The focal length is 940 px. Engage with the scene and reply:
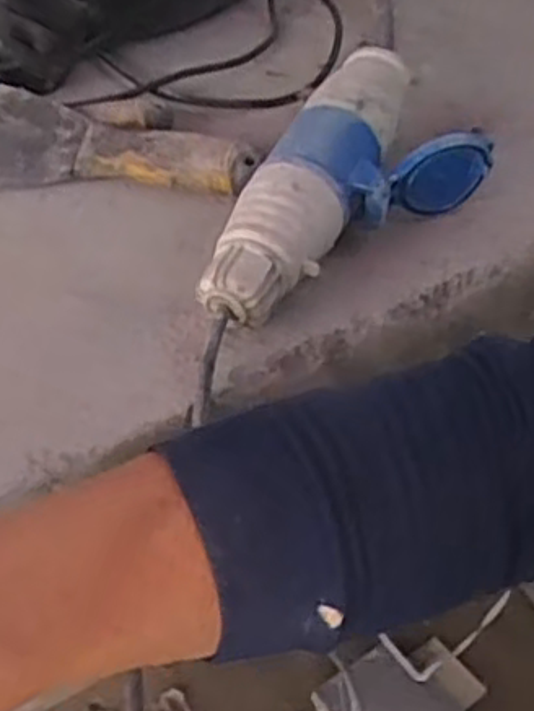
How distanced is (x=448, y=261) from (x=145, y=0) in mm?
317

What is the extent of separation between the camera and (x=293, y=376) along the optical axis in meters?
0.412

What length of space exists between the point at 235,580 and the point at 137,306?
21.6 centimetres

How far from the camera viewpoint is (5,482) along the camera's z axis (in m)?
0.372

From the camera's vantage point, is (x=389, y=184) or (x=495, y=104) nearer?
(x=389, y=184)

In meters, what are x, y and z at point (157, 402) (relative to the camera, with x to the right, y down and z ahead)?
(-0.046, 0.020, 0.396)

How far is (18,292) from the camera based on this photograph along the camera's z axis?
0.464 metres

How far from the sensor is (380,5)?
0.539 m

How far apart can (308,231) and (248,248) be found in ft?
0.104

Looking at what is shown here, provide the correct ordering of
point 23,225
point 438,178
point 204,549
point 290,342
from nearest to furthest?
point 204,549 → point 290,342 → point 438,178 → point 23,225

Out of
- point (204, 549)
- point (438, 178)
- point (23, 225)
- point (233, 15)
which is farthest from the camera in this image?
point (233, 15)

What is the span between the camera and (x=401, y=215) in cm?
47.7

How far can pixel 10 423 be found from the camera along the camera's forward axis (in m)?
0.396

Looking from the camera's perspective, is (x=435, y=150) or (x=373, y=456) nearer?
(x=373, y=456)

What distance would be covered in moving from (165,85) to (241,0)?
13.7cm

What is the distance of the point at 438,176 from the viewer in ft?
1.514

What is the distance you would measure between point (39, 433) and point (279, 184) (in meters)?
0.153

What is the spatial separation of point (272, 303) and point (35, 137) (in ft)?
0.698

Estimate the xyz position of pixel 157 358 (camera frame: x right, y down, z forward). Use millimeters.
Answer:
(-48, 2, 417)

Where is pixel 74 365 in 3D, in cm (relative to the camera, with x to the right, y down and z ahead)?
(-8.5, 0.5, 41.8)

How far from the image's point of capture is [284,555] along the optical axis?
0.255 meters

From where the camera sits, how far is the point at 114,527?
9.91 inches
